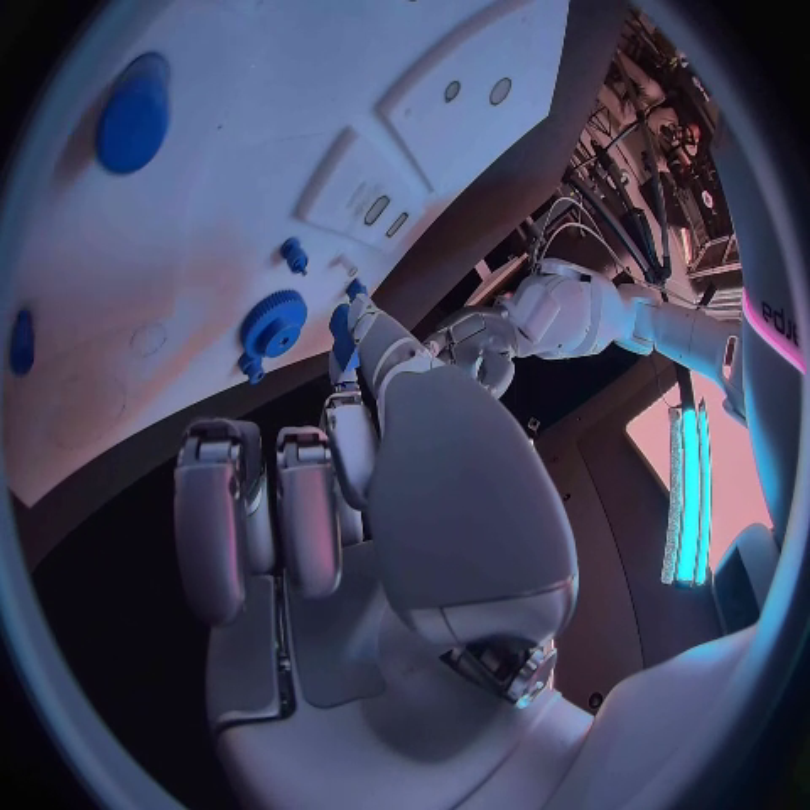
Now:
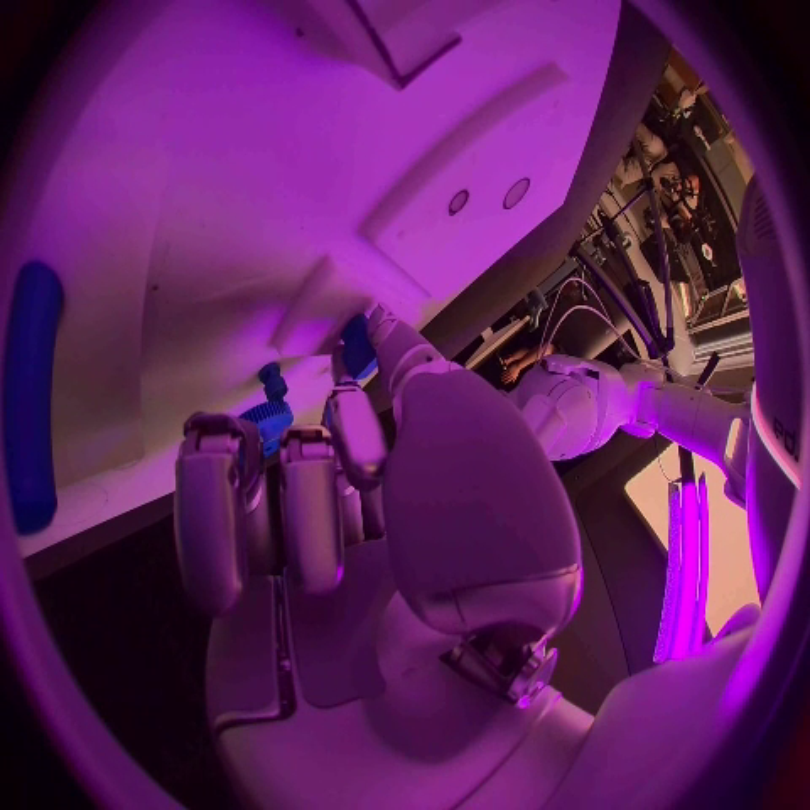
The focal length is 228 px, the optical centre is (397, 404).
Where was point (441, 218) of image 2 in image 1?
[439, 103]
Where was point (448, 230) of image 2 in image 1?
[445, 116]
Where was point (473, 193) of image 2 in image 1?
[463, 84]
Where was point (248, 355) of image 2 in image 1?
[274, 223]
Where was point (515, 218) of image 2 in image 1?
[503, 119]
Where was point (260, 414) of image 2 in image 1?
[278, 301]
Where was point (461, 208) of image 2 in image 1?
[455, 97]
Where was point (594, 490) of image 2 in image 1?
[597, 430]
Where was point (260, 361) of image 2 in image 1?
[282, 236]
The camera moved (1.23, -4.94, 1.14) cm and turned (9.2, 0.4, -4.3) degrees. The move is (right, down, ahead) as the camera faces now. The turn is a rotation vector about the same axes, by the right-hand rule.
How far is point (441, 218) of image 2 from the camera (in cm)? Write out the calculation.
In image 1: (439, 103)
Lens distortion: too large to triangulate
Depth: about 9.6 cm
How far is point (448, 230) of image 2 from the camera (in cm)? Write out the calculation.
In image 1: (445, 116)
Lens distortion: too large to triangulate
Depth: about 10.8 cm
